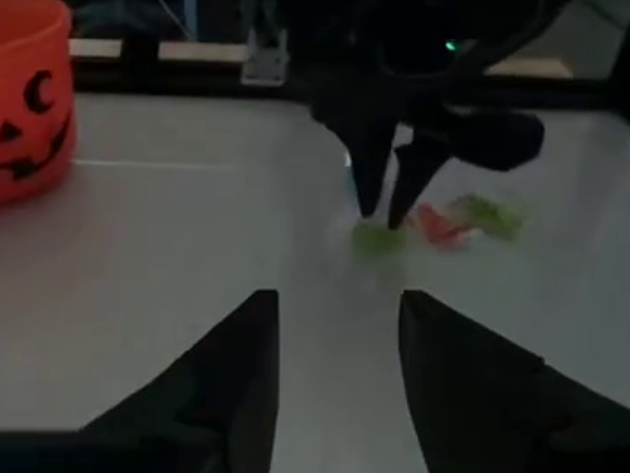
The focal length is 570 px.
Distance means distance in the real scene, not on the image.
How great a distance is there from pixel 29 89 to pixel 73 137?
0.082 m

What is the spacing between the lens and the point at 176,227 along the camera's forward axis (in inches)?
17.74

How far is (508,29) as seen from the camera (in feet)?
0.960

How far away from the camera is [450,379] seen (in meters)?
0.082

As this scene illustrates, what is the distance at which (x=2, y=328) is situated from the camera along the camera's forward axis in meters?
0.355

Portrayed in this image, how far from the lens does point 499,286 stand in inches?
16.53

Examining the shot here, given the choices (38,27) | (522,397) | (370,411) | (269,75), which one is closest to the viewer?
(522,397)

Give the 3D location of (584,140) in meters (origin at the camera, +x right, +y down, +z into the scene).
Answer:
(0.288, -0.102, 0.617)

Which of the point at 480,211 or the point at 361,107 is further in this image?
the point at 480,211

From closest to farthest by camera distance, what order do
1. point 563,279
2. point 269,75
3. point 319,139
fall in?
point 563,279 → point 319,139 → point 269,75

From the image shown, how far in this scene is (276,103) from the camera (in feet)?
2.110

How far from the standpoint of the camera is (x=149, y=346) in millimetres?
353

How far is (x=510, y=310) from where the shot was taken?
40.0cm

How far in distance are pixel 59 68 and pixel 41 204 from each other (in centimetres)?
11.2

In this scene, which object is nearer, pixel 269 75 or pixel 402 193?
pixel 402 193

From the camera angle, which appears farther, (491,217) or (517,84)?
(517,84)

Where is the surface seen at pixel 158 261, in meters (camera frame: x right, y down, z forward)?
(-0.115, 0.018, 0.416)

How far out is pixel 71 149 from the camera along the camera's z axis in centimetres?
48.6

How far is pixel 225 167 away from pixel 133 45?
0.255m

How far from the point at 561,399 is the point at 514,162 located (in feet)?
0.995

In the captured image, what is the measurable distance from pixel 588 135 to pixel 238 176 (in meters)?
0.388

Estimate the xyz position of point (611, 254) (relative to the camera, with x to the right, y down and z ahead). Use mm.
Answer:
(234, 14, 460)
